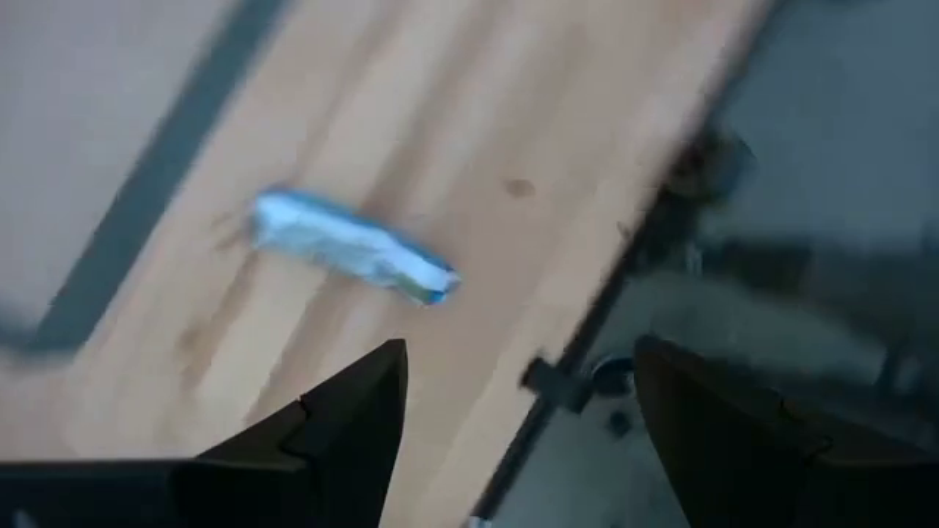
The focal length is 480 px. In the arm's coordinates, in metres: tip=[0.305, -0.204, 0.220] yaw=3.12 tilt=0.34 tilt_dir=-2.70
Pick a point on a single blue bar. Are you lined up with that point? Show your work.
Single blue bar: pixel (354, 250)
Going straight down, the gripper lands at: (392, 237)
Error right in the picture ≈ -0.024 m
Error up in the picture ≈ -0.008 m
Picture right, in the arm's axes = (cos(yaw), sin(yaw)) = (cos(3.12), sin(3.12)) = (-1.000, 0.022)
Picture up, in the arm's axes = (-sin(yaw), cos(yaw)) = (-0.022, -1.000)
Move = error right * picture right + error up * picture up = -0.024 * (-1.000, 0.022) + (-0.008) * (-0.022, -1.000) = (0.024, 0.007) m
New position = tip + move = (0.305, -0.204) + (0.024, 0.007) = (0.329, -0.197) m
Distance to move = sqrt(0.024^2 + 0.007^2) = 0.025 m
Lined up (within 0.02 m)? 0.025 >= 0.02, so no
